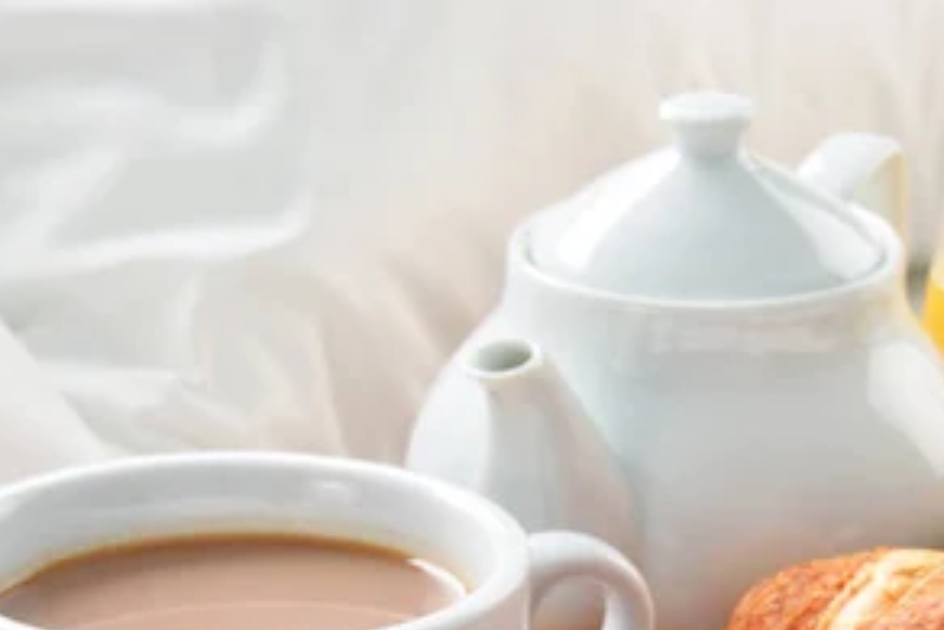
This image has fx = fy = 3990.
Which is the closer of the two, point (x=273, y=347) or the white ceramic teapot? -> white ceramic teapot
Which is the closer of the two, point (x=27, y=134) or point (x=421, y=563)? -> point (x=421, y=563)
Distance of point (x=864, y=298) from the lens in centimetres? -> 90.1
Find the distance between the white ceramic teapot at (x=706, y=379) and point (x=273, y=347). Measure in centimetres. -> 22.1
